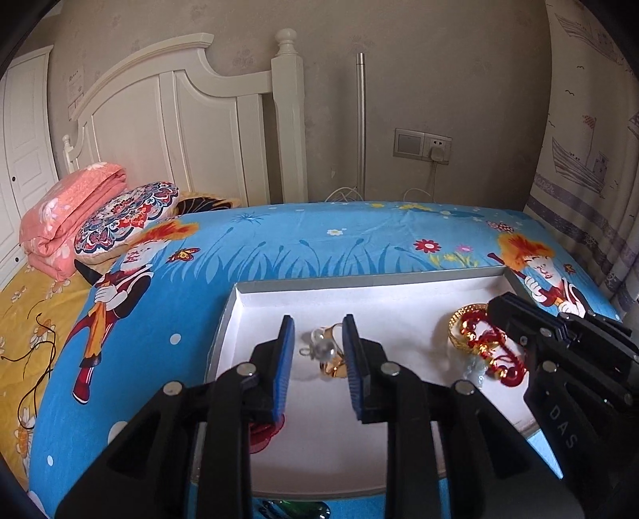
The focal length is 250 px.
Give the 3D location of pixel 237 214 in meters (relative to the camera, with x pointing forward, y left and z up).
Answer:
(0.372, 0.129, 0.077)

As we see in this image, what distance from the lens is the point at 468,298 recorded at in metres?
0.222

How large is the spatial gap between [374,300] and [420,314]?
0.046m

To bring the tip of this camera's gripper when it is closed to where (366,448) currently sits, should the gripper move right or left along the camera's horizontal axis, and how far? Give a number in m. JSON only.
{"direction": "right", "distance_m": 0.031}

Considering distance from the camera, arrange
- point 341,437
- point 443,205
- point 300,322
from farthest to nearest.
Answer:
point 443,205, point 300,322, point 341,437

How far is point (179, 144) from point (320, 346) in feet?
2.848

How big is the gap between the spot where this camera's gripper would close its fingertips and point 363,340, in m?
0.038

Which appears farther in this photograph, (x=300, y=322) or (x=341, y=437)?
(x=300, y=322)

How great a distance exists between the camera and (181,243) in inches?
12.53

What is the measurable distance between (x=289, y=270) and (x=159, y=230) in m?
0.262

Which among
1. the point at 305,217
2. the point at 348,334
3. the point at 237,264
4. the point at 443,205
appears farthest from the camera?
the point at 443,205

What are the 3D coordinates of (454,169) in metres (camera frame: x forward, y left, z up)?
(0.638, -0.419, 0.290)

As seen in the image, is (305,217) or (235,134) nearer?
(305,217)

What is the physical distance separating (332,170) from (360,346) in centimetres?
71.3

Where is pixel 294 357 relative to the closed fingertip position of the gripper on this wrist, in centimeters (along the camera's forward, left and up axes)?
(5.4, 1.8, -4.0)

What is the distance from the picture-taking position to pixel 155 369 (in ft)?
0.563

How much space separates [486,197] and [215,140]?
0.907 m

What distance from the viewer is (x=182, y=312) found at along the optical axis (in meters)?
0.226

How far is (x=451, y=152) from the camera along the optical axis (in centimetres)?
61.0

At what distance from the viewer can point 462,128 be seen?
1.832ft

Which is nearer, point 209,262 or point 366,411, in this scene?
point 366,411

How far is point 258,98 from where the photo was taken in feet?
1.912

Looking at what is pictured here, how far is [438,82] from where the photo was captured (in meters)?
0.496

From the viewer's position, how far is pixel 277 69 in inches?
19.78

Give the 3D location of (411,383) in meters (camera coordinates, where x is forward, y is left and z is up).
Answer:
(0.070, -0.030, -0.039)

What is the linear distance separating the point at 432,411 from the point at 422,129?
0.738 m

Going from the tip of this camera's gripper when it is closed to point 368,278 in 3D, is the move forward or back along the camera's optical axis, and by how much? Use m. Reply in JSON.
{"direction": "forward", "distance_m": 0.088}
